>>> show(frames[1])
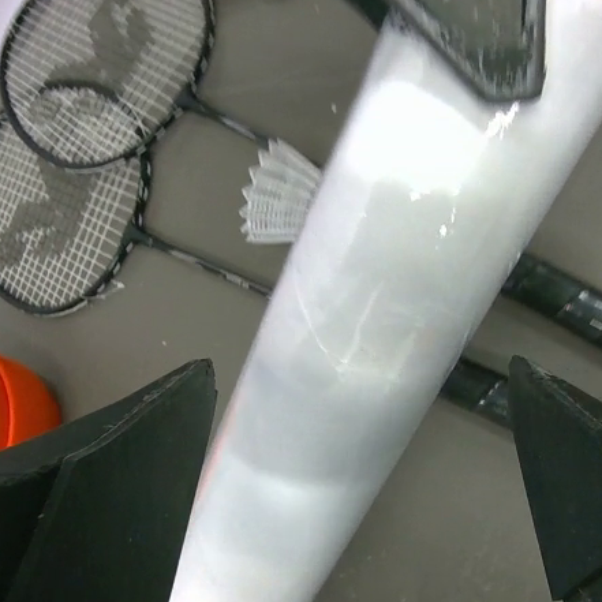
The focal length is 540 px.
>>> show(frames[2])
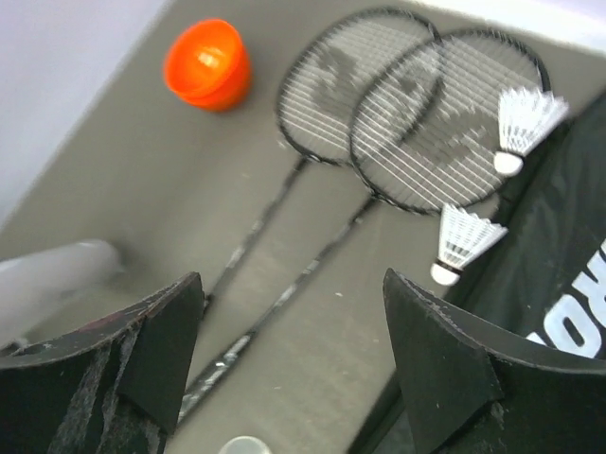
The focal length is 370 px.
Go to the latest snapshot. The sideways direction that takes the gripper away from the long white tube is right.
